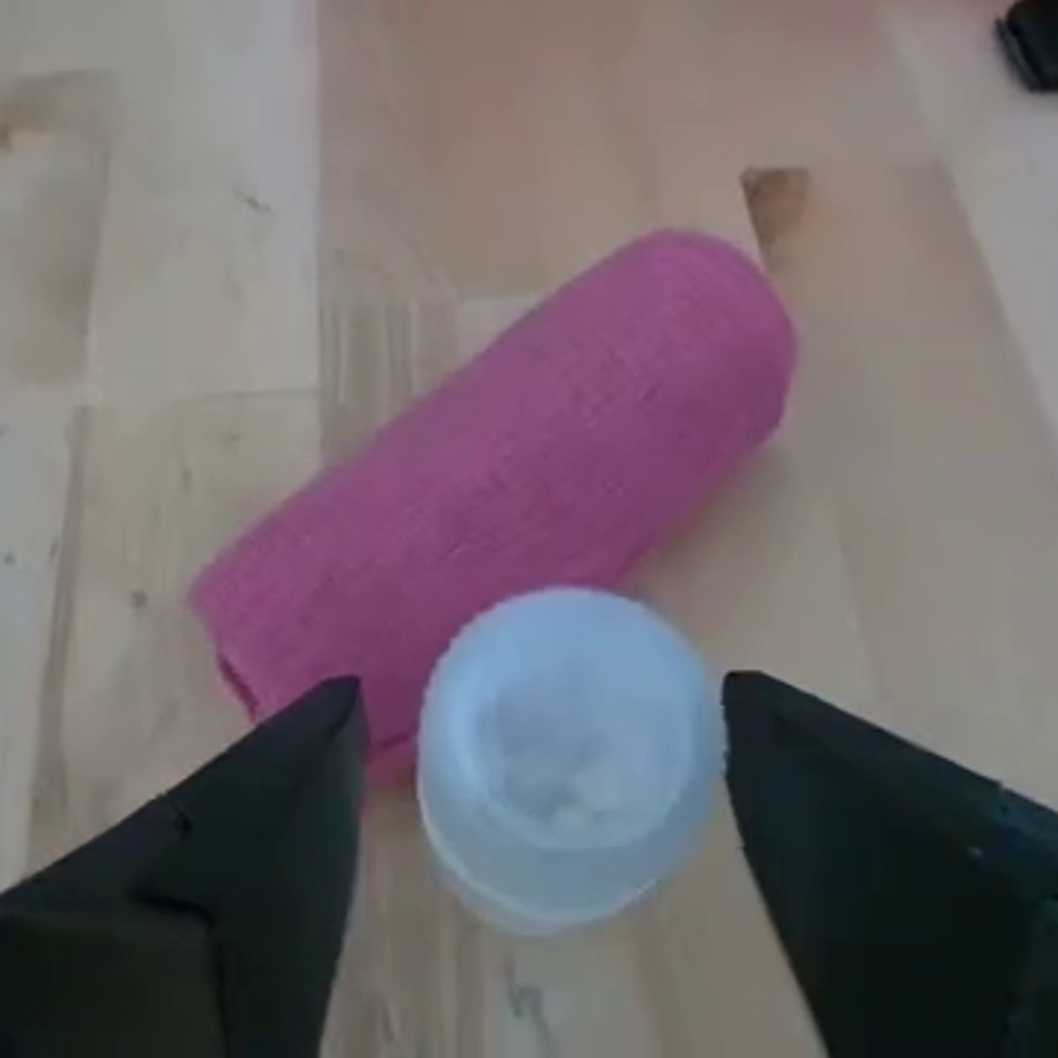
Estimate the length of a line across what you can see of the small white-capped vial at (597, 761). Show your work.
Real size ≈ 3.1 cm
Opposite edges: (418, 761), (721, 761)
Size in the image = 721 - 418 = 303 px
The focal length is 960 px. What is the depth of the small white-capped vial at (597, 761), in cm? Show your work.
Distance = focal length × real size / size in the image = 960 × 3.1 / 303 = 9.8 cm
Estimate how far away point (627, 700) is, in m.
0.098
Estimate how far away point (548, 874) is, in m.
0.098
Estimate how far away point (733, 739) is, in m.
0.102
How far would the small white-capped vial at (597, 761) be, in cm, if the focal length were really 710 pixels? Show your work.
Distance = focal length × real size / size in the image = 710 × 3.1 / 303 = 7.3 cm
